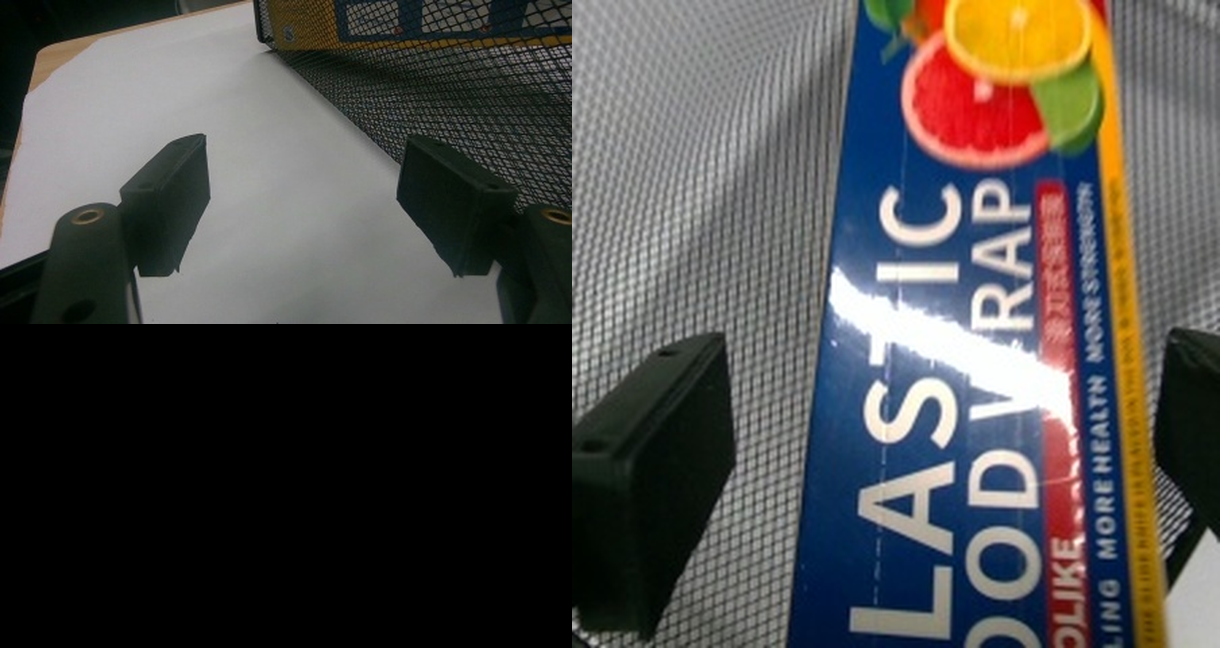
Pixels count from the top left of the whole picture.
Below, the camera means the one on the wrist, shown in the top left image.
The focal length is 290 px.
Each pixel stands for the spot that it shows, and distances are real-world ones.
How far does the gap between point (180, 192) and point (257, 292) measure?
0.076 metres

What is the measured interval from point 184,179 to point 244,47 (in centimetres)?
27.0

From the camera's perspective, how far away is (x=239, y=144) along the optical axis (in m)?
0.210

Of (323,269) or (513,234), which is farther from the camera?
(323,269)

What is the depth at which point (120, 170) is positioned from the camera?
198 millimetres

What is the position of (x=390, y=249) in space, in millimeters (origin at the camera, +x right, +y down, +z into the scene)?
(53, 44, 148)

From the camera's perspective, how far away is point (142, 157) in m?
0.206

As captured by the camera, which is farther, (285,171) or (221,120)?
(221,120)

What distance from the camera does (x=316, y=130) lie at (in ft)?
0.713

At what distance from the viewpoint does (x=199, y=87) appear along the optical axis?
0.885 ft

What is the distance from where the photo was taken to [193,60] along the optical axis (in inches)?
12.15

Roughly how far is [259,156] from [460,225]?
0.141 metres

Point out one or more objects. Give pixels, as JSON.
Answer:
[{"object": "holder", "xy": [473, 101]}]

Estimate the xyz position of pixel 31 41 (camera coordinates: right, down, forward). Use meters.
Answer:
(-0.921, -0.438, 1.053)

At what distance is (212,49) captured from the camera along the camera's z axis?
1.069 feet

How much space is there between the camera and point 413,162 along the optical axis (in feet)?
0.319

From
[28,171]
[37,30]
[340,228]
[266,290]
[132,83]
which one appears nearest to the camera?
[266,290]
